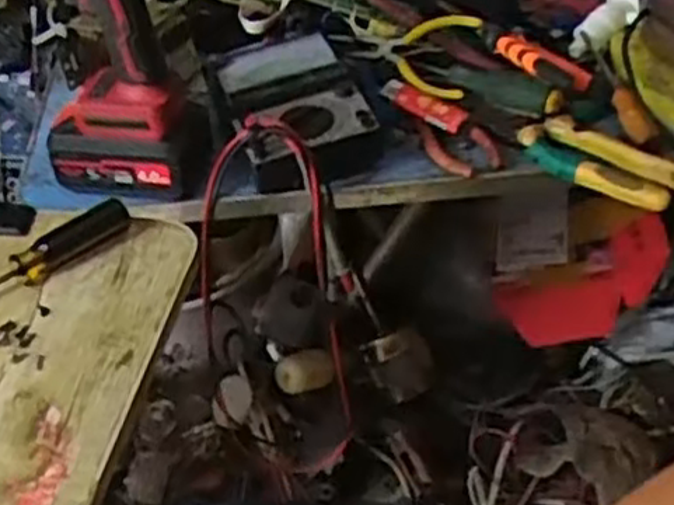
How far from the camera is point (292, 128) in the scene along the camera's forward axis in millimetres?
746

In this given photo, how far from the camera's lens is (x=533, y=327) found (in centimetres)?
103.5

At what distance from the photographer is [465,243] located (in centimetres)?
106.5

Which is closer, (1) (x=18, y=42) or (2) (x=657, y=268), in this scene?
(2) (x=657, y=268)

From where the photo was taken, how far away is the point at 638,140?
0.80 m

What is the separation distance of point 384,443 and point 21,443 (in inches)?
18.97

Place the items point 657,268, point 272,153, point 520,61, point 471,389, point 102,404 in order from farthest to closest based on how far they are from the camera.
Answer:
point 471,389
point 657,268
point 520,61
point 272,153
point 102,404

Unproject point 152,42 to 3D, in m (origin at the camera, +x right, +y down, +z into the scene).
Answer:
(-0.141, -0.160, 0.708)

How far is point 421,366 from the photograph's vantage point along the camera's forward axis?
1081 mm

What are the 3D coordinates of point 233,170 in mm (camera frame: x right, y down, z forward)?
(-83, -66, 755)

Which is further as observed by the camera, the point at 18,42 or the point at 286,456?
the point at 18,42

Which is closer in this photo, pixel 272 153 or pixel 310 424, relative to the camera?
pixel 272 153

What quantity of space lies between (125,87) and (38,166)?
13.8cm

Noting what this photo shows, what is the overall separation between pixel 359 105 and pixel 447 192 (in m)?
0.10

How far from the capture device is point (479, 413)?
100.4cm

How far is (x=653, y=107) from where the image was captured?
0.82m

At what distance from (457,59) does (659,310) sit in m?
0.39

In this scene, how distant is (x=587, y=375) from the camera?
1100 mm

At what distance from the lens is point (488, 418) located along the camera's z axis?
1.00 metres

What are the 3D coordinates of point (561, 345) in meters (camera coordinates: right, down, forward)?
(0.241, 0.100, 1.052)

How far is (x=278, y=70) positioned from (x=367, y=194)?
0.498 feet

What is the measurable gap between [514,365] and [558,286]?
135mm

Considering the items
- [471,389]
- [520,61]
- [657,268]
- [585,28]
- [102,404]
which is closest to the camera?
[102,404]
